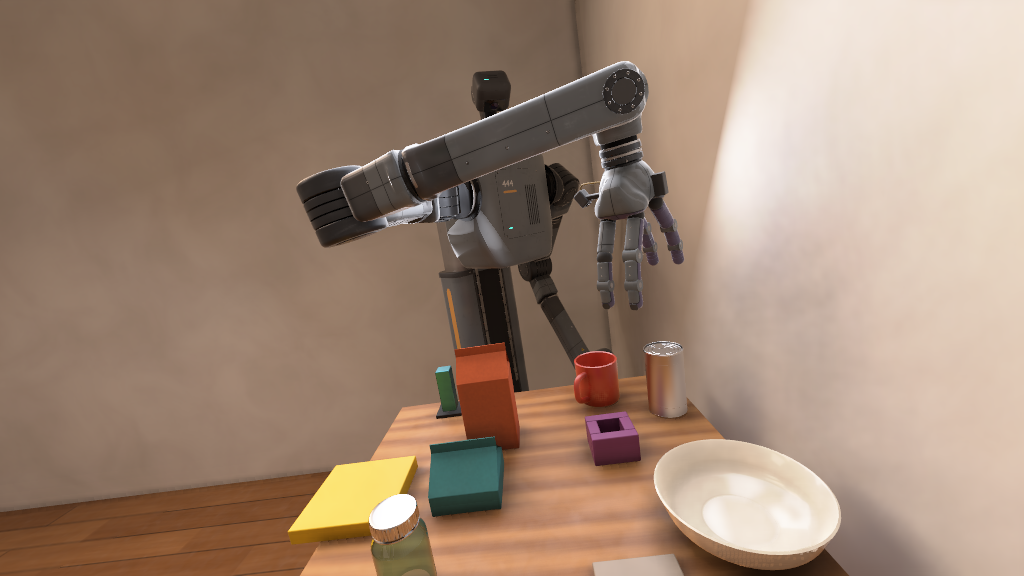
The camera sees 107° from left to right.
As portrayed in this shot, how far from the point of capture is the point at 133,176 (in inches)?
69.30

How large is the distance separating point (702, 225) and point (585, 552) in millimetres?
598

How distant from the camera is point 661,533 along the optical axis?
452 millimetres

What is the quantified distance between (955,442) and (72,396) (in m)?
3.149

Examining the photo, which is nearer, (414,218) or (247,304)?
(414,218)

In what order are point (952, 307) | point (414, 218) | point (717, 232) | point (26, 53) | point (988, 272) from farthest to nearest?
point (26, 53) → point (414, 218) → point (717, 232) → point (952, 307) → point (988, 272)

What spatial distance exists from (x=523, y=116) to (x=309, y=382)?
1923 mm

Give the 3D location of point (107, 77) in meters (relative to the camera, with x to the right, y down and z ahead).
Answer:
(-1.773, -0.922, 1.682)

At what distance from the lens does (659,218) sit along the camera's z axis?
0.608 meters

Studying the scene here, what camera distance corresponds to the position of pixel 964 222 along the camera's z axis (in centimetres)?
30.5

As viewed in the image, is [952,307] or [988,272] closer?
[988,272]

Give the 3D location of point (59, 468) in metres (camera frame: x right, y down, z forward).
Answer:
(-2.429, 0.969, 2.060)

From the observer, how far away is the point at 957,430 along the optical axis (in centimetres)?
33.3

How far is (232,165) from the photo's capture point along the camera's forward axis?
1.742 m

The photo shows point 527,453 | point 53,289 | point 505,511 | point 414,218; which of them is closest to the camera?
point 505,511

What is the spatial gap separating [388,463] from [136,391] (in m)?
2.185

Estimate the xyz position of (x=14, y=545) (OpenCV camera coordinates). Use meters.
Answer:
(-2.364, 1.224, 1.824)

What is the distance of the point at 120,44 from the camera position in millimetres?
1655

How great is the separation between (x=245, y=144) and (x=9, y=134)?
1078 millimetres

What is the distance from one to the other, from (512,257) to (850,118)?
72.5 cm

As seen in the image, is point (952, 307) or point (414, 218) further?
point (414, 218)

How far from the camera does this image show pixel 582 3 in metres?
1.455

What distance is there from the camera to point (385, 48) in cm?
163.7
